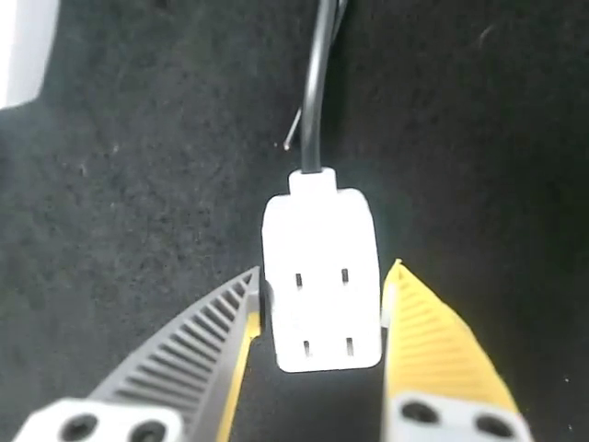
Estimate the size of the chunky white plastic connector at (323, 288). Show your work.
Real size ≈ 5.2 cm
Edge pixels: (312, 174), (331, 369)
Size in the image = √((331 − 312)² + (369 − 174)²) = 196 px
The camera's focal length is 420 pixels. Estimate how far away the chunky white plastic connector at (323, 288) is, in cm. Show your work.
Depth = focal length × real size / size in the image = 420 × 5.2 / 196 = 11.1 cm
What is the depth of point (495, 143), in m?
0.12
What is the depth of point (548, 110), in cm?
11.2
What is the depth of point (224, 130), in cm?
11.5
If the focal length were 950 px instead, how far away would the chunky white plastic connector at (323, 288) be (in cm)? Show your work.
Depth = focal length × real size / size in the image = 950 × 5.2 / 196 = 25.2 cm
